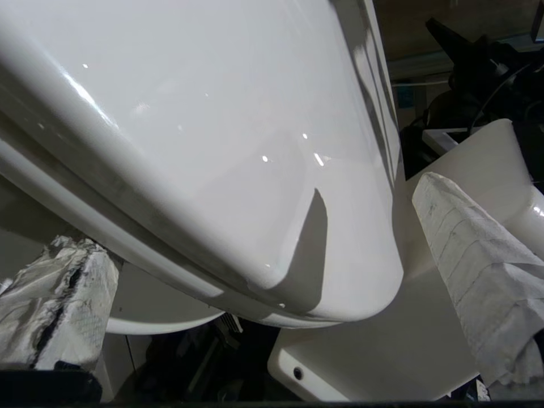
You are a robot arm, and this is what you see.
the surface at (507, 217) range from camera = 23.9 centimeters
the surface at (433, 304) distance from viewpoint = 27.9 centimeters
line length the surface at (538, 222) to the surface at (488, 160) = 7.8 centimeters
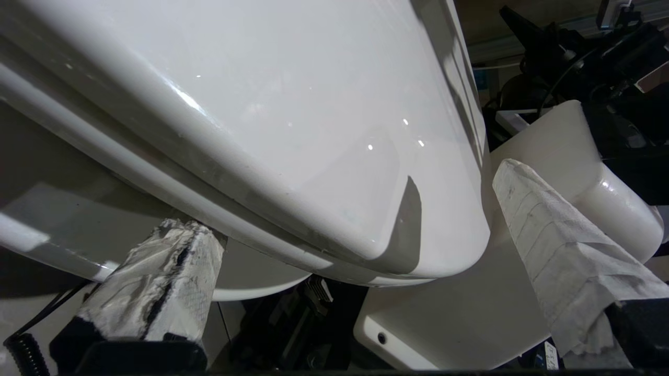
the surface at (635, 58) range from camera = 49.4 centimeters
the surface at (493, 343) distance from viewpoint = 31.3 centimeters
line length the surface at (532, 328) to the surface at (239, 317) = 34.5 centimeters
